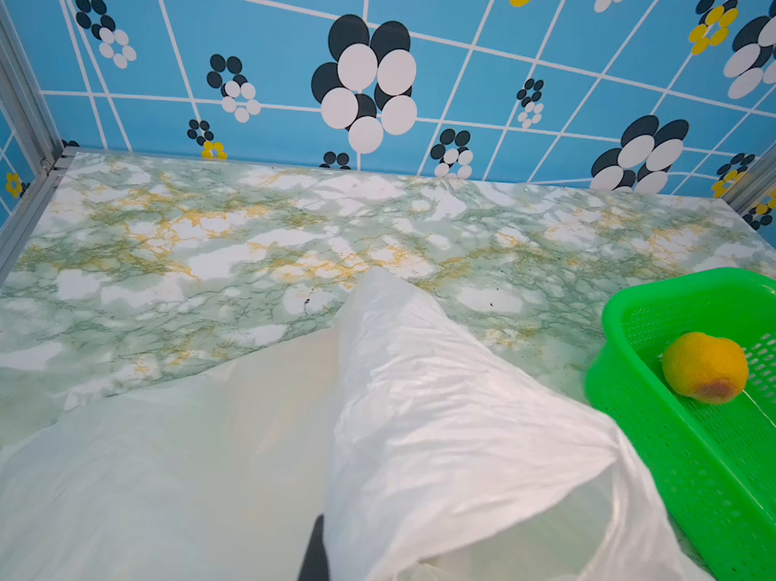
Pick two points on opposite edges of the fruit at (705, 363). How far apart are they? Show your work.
Physical size ≈ 6.3 cm
Edge pixels: (697, 400), (711, 337)
Apparent size = √((711 − 697)² + (400 − 337)²) = 65 px
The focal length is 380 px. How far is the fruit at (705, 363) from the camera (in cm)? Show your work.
Depth = focal length × physical size ÷ apparent size = 380 × 6.3 ÷ 65 = 36.8 cm
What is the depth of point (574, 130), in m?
0.615
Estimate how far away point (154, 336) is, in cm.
38.4
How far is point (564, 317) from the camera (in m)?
0.471
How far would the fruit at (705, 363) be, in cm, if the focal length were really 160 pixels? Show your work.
Depth = focal length × physical size ÷ apparent size = 160 × 6.3 ÷ 65 = 15.5 cm
